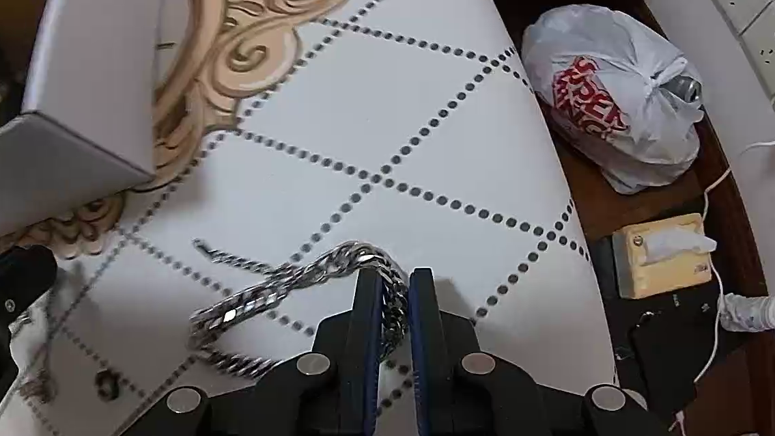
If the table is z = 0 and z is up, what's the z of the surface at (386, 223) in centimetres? 0.0
